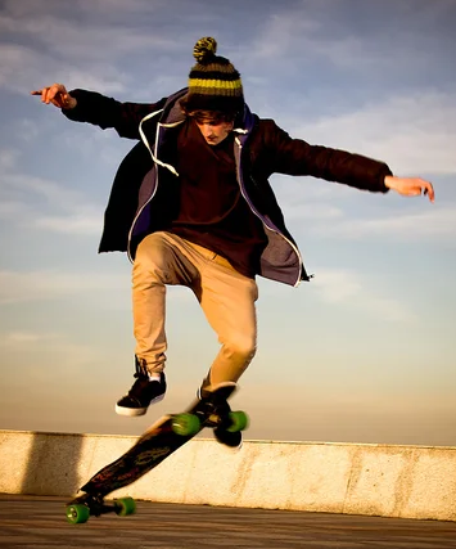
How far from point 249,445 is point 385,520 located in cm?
347

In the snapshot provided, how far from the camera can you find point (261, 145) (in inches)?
248

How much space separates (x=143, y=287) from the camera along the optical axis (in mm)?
6319

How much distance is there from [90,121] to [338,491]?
12697 mm

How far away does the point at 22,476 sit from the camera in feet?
67.6

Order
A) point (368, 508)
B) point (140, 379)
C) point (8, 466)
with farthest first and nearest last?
point (8, 466) → point (368, 508) → point (140, 379)

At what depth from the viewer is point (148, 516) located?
1389 centimetres

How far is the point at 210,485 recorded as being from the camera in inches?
745

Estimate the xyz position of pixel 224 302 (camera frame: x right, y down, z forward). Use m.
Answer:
(-0.03, 0.19, 6.50)

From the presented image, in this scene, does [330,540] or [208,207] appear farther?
[330,540]

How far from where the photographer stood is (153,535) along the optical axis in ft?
31.2

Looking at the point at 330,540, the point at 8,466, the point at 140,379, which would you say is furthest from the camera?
the point at 8,466

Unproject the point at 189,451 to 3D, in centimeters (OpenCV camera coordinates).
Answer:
(-77, 354, 1926)

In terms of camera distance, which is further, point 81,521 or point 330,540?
point 330,540

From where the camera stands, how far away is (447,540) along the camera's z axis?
36.4 ft

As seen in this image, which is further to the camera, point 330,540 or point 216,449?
point 216,449

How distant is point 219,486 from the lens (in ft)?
61.8

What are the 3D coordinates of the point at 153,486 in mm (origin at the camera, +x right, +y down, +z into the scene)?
(-1504, 4277, 19496)

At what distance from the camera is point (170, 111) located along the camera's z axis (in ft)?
20.9

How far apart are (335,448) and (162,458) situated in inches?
458

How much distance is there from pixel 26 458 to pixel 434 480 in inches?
349

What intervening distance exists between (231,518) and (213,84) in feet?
30.2

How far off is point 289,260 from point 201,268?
60cm
